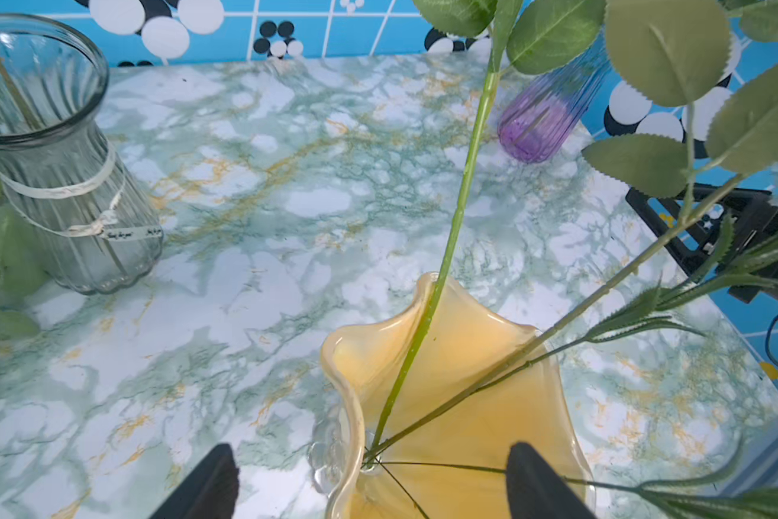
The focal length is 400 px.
Q: what's the forward distance to the vase at (x=71, y=188) from the fingertips along the gripper's axis
Use a full sentence.
A: Ignoring sideways offset, the vase at (x=71, y=188) is ahead of the fingertips along the gripper's axis by 0.194 m.
Q: Is the vase at (x=71, y=188) on the gripper's right or left side? Use a full sentence.
A: From the hand's current position, the vase at (x=71, y=188) is to the left.
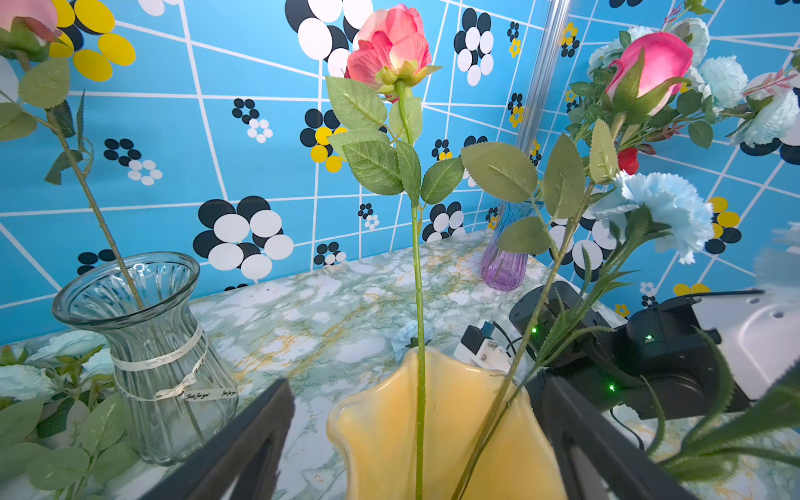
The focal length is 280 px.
Q: what's the forward distance to the yellow vase at (x=371, y=422) from the fingertips along the gripper's axis
Use a full sentence.
A: Ignoring sideways offset, the yellow vase at (x=371, y=422) is ahead of the fingertips along the gripper's axis by 0.051 m.
Q: Is the yellow vase at (x=371, y=422) on the gripper's right or left side? Use a full sentence.
A: From the hand's current position, the yellow vase at (x=371, y=422) is to the left.
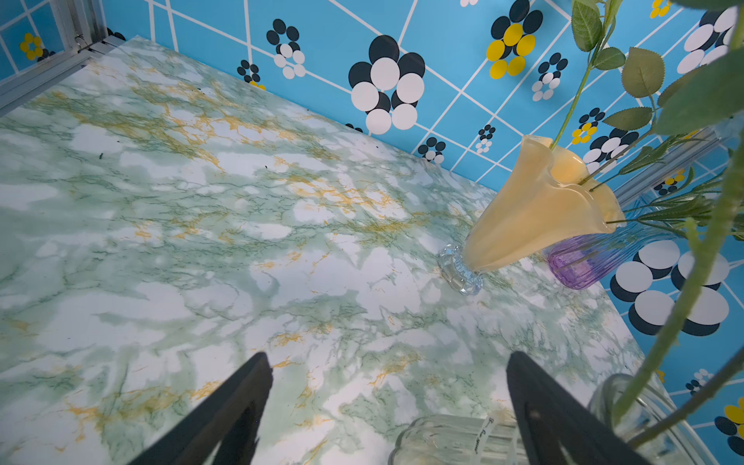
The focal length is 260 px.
Q: what's the forward distance to the green stem at (x=691, y=288) from the fingertips along the gripper's axis
Use a full sentence.
A: Ignoring sideways offset, the green stem at (x=691, y=288) is ahead of the fingertips along the gripper's axis by 0.029 m.
Q: Is the green stem at (x=691, y=288) on the gripper's right or left side? Use a full sentence.
A: From the hand's current position, the green stem at (x=691, y=288) is to the right.
